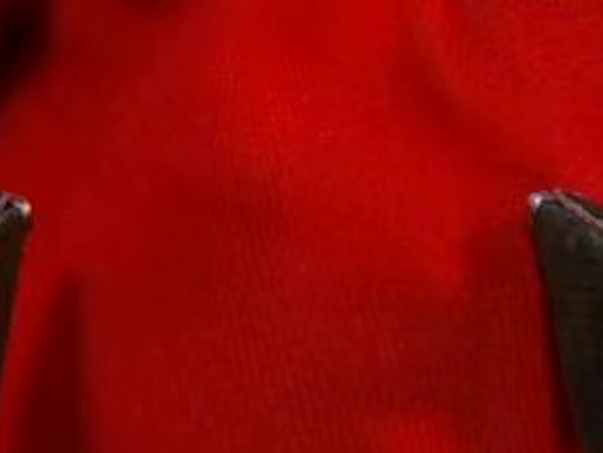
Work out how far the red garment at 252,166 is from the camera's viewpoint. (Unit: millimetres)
~116 millimetres

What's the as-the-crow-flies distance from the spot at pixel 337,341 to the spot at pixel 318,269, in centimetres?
~1 centimetre

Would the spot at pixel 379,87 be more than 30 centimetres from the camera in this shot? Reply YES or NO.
NO

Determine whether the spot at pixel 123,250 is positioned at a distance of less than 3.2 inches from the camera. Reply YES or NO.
NO

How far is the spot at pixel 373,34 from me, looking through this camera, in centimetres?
~13 centimetres

